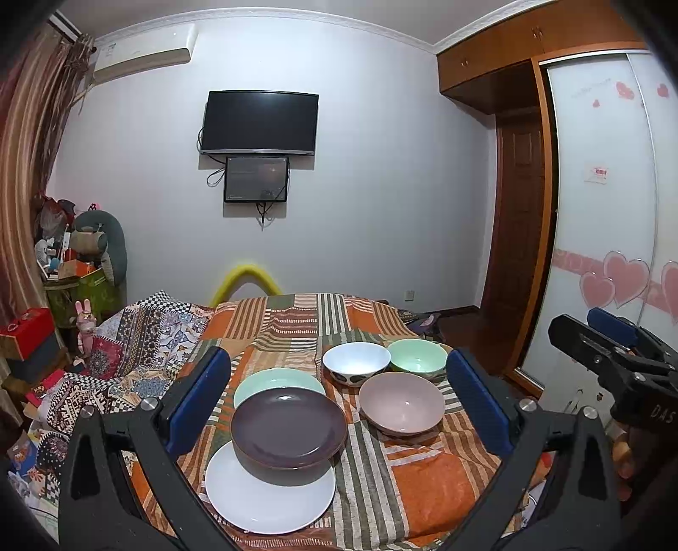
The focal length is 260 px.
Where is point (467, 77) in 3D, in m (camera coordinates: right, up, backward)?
(0.960, 1.476, -1.359)

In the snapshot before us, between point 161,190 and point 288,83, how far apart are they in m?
1.090

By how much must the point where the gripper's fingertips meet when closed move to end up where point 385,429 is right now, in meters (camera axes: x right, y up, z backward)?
(0.072, -0.212, -0.224)

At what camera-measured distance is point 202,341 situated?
0.742 meters

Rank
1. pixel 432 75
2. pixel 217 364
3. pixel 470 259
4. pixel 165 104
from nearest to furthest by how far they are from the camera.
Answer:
pixel 217 364 < pixel 165 104 < pixel 432 75 < pixel 470 259

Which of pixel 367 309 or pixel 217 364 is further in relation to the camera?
pixel 367 309

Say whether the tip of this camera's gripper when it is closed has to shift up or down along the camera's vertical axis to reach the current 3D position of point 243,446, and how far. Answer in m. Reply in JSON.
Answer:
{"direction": "down", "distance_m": 0.226}

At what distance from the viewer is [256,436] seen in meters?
0.345

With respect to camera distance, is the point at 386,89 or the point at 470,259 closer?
the point at 386,89

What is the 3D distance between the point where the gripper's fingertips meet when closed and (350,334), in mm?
648

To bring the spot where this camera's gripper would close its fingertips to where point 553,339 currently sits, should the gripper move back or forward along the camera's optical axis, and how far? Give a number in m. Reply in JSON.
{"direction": "forward", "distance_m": 0.063}

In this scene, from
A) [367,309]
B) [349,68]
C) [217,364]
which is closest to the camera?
[217,364]

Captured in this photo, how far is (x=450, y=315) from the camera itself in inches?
92.13

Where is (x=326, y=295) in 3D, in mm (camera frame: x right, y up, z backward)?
(-54, -84, -1033)

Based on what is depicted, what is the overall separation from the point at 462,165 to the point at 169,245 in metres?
2.367

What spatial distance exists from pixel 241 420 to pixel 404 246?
70.59 inches

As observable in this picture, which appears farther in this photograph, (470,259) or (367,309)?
(470,259)

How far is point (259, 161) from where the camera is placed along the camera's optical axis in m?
1.418

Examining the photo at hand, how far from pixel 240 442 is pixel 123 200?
5.651ft

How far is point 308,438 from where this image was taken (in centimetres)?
35.7

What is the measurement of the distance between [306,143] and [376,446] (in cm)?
160.1

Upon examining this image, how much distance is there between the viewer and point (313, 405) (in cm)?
42.9

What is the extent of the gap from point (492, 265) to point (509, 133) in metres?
1.273

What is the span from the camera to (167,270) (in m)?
1.450

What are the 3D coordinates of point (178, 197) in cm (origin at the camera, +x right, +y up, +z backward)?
(-102.0, 48.2, -136.7)

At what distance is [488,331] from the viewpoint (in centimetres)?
204.4

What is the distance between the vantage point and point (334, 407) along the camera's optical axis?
0.419 m
